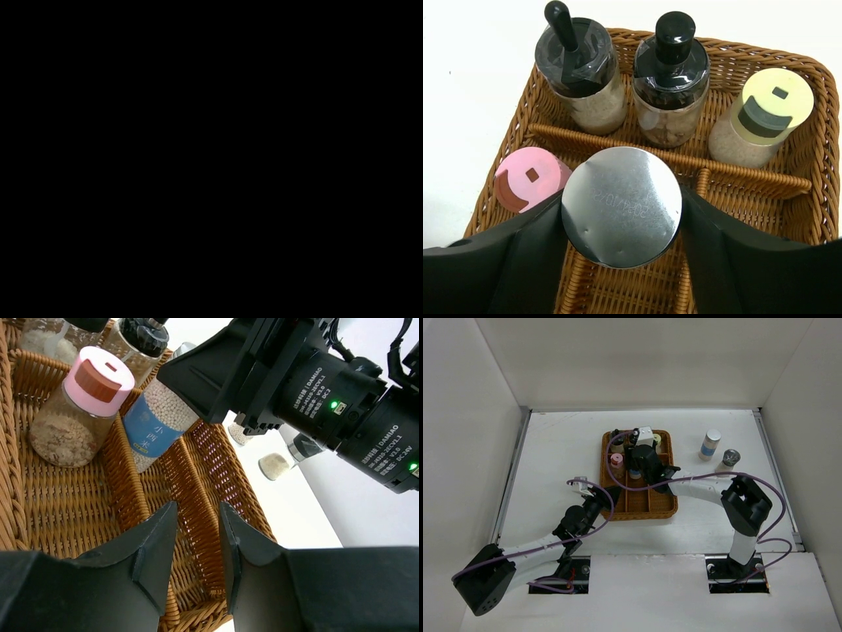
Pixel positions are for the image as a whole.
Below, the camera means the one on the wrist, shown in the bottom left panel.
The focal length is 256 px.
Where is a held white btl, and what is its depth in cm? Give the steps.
Pixel: (151, 426)
Edge pixels: (131, 407), (170, 445)
Apparent span = √((170 − 131)² + (445 − 407)²) = 54 px
Actual span ≈ 5.5 cm
Distance = focal length × actual span / apparent span = 256 × 5.5 / 54 = 26.1 cm
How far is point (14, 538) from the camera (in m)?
0.155
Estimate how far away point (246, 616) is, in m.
0.068
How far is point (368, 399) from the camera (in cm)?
15.7
